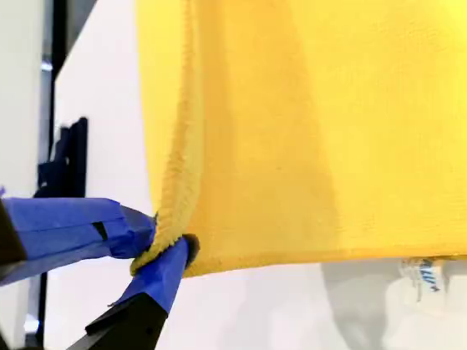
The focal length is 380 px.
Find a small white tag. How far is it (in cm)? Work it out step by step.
Position in the image: (427, 289)
Edges: (408, 288), (444, 284)
Apparent size = √((444 − 408)² + (288 − 284)²) = 36 px
True size ≈ 2.0 cm
Distance = focal length × true size / apparent size = 380 × 2.0 / 36 = 21.1 cm
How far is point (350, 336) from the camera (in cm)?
25.3
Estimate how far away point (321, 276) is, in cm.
27.8
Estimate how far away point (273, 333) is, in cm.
31.4
